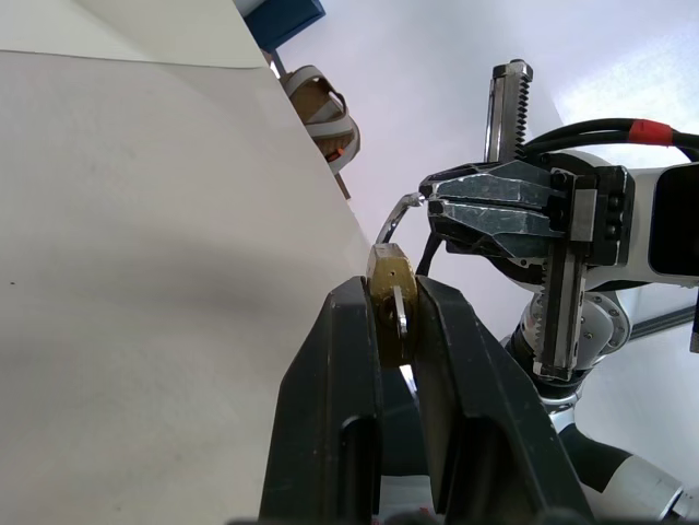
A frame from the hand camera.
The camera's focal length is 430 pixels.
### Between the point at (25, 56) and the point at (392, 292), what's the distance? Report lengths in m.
~0.294 m

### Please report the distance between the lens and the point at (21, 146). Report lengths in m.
~0.228 m

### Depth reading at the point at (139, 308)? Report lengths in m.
~0.249 m

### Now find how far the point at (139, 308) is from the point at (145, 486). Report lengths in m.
~0.095 m

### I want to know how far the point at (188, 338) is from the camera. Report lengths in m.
~0.272 m

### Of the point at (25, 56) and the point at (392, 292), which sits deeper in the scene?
the point at (25, 56)

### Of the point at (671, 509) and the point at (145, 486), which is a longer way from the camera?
the point at (671, 509)

